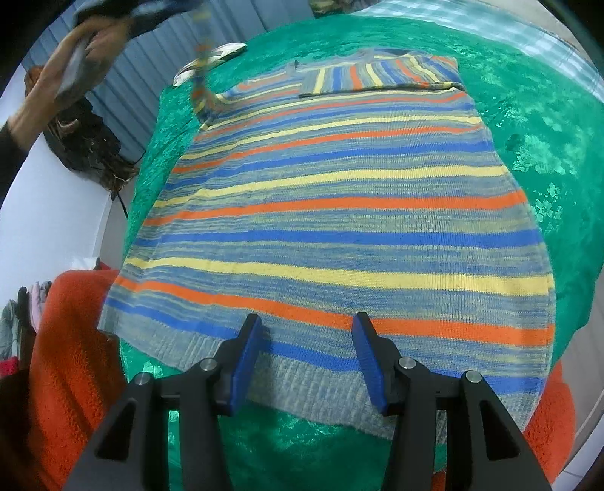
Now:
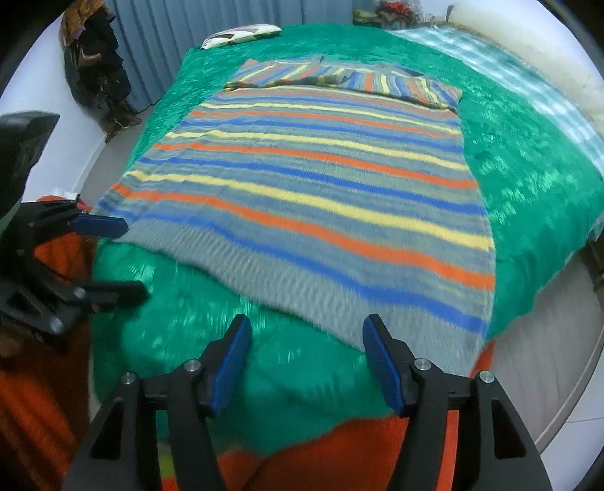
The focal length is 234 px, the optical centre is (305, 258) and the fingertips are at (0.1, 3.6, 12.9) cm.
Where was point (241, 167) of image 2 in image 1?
[239, 240]
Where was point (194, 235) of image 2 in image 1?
[210, 346]
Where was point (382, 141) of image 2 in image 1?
[397, 158]
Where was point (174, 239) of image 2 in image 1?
[186, 351]
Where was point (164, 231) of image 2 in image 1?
[175, 340]
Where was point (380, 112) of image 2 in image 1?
[381, 114]
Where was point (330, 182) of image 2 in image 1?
[350, 242]
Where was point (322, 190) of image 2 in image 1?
[343, 256]
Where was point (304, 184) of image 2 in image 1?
[318, 251]
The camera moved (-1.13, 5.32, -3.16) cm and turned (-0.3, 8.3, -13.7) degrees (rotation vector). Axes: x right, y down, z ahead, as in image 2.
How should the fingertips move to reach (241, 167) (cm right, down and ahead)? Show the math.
Same point in image 1: (239, 240)
Lens distortion: too large to triangulate
Depth by eye: about 19.5 cm
Right of the camera: about -5.7 cm
Down from the camera: about -8.2 cm
From the fingertips = (right, down, depth) - fingertips = (-5.7, -8.2, 19.5) - (0.1, 3.6, 12.9) = (-5.8, -11.8, 6.6) cm
Would the fingertips close on that exact spot? no
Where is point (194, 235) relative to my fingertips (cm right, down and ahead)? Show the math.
Same point in image 1: (210, 346)
Lens distortion: too large to triangulate
Depth by eye: about 15.6 cm
Right of the camera: about -8.0 cm
Down from the camera: about -1.7 cm
From the fingertips = (right, down, depth) - fingertips = (-8.0, -1.7, 15.6) - (0.1, 3.6, 12.9) = (-8.1, -5.3, 2.7) cm
Would the fingertips close on that exact spot? no
